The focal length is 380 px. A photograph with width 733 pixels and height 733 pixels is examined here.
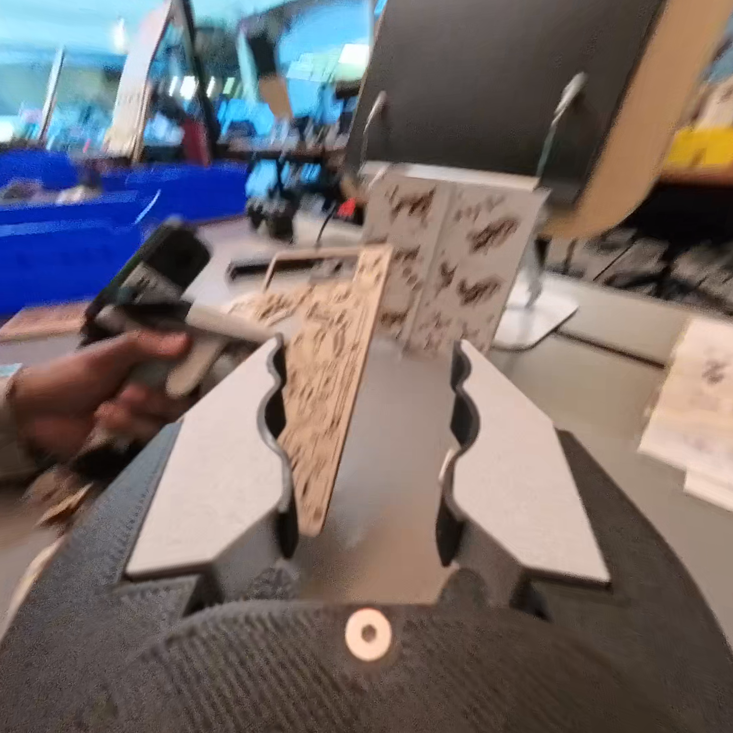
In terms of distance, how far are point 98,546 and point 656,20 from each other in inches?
16.61

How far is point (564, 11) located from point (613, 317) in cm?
30.2

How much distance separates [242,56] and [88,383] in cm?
584.9

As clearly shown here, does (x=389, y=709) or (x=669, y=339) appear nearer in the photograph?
(x=389, y=709)

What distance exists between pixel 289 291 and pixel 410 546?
173 mm

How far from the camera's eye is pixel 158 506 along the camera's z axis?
71 mm

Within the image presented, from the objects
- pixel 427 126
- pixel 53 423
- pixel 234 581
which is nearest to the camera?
pixel 234 581

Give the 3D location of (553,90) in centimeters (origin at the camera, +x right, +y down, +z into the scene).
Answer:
(15.0, -22.2, 30.8)

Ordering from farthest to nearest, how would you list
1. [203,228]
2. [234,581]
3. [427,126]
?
[203,228]
[427,126]
[234,581]

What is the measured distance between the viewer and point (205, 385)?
0.266 m

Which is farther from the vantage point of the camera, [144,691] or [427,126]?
[427,126]

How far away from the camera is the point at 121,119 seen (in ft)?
3.977

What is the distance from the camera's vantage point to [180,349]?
0.235 m

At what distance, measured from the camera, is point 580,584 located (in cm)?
5.9

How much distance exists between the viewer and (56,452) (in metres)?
0.253

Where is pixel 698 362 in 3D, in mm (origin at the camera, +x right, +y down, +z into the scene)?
(322, -4, 365)

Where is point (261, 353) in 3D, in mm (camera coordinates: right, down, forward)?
(-33, -4, 119)

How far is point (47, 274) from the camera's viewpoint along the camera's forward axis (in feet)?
1.628

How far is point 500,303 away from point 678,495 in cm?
18.1

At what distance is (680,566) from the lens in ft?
0.199

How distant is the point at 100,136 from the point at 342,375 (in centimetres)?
585.2

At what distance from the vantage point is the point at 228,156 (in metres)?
2.940

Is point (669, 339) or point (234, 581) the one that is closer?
point (234, 581)
